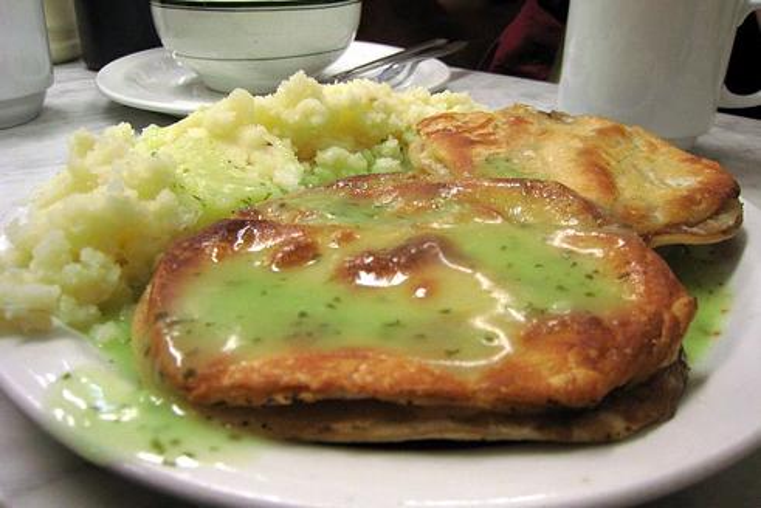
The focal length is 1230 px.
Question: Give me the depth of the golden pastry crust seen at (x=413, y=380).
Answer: 11.3 in

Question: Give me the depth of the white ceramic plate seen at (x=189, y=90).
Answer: 20.4 in

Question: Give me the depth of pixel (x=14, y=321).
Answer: 12.2 in

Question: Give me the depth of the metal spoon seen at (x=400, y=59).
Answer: 21.7 in

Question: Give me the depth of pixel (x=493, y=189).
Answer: 13.4 in

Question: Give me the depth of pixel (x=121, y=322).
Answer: 12.7 in

